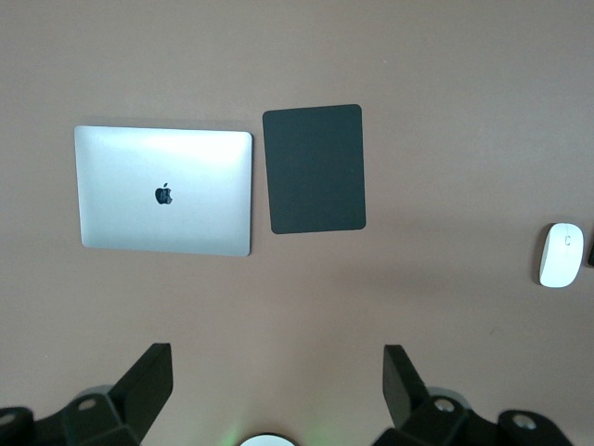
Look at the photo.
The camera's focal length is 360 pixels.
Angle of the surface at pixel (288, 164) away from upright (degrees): 89 deg
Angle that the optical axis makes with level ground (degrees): 80 deg
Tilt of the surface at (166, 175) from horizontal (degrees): 1 deg
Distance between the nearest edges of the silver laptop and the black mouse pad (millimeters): 21mm
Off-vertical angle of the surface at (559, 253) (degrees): 87 deg
